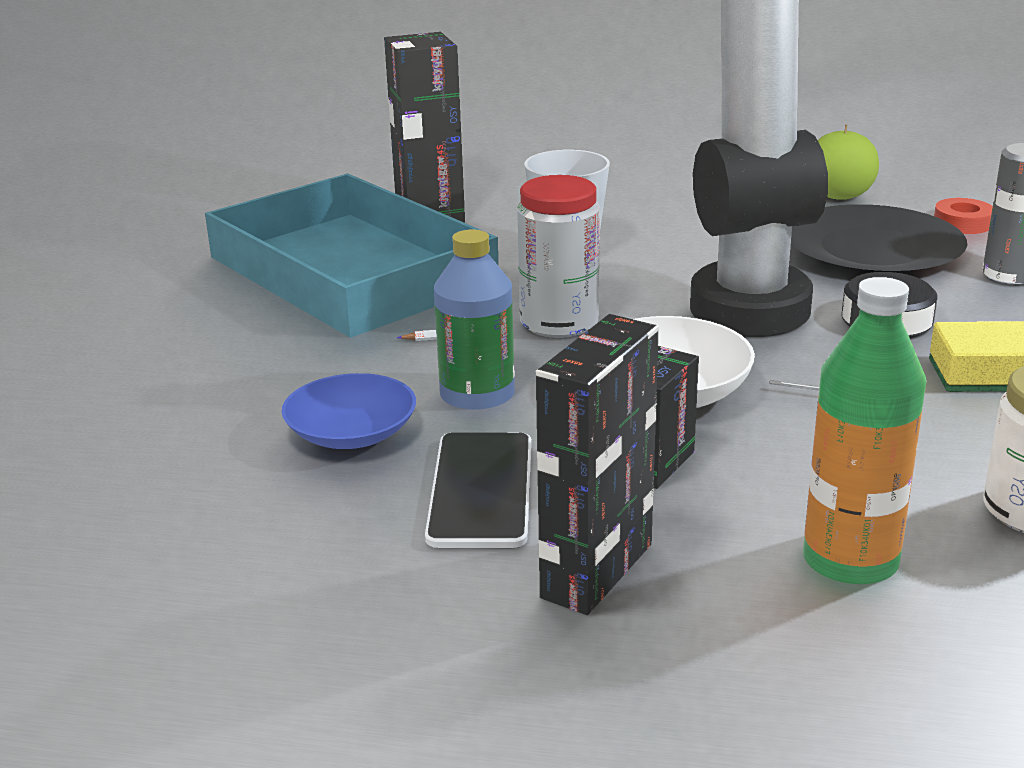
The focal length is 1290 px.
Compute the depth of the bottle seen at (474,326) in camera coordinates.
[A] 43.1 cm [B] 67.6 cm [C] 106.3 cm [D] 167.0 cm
[C]
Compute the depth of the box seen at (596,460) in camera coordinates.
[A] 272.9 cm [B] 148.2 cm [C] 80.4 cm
[C]
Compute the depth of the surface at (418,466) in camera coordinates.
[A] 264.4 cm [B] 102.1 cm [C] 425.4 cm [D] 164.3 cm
[B]
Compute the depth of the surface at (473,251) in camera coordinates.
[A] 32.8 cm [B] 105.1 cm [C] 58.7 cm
[B]
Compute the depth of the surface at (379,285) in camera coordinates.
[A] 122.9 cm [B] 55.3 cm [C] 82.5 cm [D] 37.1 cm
[A]
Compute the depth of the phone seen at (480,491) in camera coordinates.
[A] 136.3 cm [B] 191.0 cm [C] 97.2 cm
[C]
